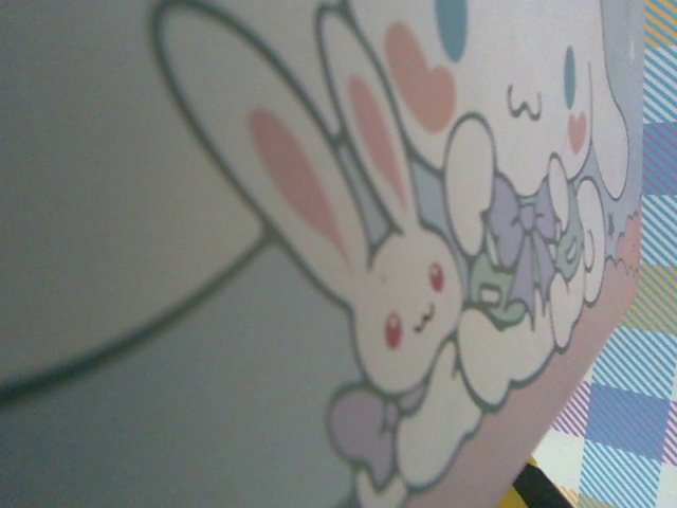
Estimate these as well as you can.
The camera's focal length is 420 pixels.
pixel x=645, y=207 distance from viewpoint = 523 mm
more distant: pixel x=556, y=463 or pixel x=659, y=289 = pixel x=556, y=463
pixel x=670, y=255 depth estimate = 515 mm
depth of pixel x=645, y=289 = 533 mm
